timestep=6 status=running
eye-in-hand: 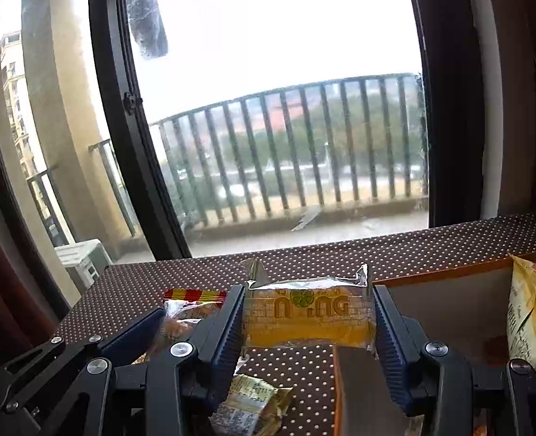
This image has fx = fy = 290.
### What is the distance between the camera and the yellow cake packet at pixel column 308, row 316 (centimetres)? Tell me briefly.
Somewhere near 10.7 centimeters.

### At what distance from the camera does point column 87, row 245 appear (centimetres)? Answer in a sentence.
It's about 163.8 centimeters away.

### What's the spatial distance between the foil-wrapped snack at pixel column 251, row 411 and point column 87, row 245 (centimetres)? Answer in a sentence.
That's roughly 179.3 centimeters.

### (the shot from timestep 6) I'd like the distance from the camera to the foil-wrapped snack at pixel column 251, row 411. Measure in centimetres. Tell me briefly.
Estimated at 24.9 centimeters.

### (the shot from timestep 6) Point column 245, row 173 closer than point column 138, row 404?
no

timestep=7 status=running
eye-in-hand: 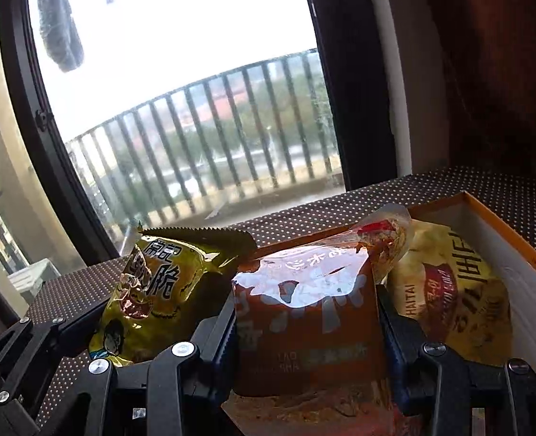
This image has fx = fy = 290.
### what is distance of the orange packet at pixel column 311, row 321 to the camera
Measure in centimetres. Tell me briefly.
Close to 9.7 centimeters.

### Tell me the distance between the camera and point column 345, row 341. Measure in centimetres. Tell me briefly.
Around 9.1 centimeters.

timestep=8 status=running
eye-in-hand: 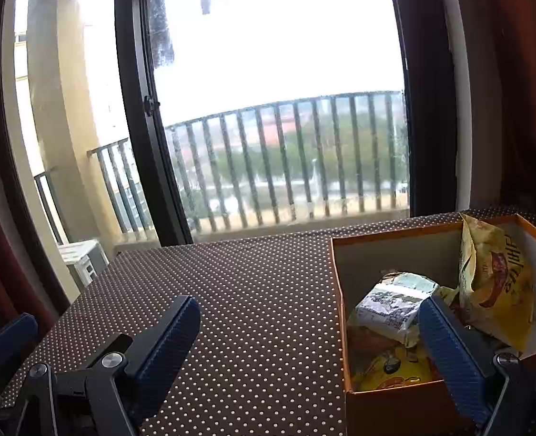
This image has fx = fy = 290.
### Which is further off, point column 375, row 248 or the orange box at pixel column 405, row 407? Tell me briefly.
Point column 375, row 248.

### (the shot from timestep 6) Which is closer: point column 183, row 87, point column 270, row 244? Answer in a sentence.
That would be point column 183, row 87.

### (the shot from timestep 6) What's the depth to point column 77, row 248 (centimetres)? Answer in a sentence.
I'd estimate 166.0 centimeters.

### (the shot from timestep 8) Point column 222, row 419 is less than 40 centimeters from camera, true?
yes

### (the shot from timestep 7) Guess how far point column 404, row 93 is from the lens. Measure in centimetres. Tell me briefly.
Looks like 49.5 centimeters.

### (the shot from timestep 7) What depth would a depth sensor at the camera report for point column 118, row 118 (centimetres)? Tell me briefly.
63.3 centimeters from the camera.

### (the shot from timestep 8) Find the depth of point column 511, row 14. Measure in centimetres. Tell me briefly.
Close to 35.3 centimeters.

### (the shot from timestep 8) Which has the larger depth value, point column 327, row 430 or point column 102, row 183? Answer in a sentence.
Point column 102, row 183, it's more distant.

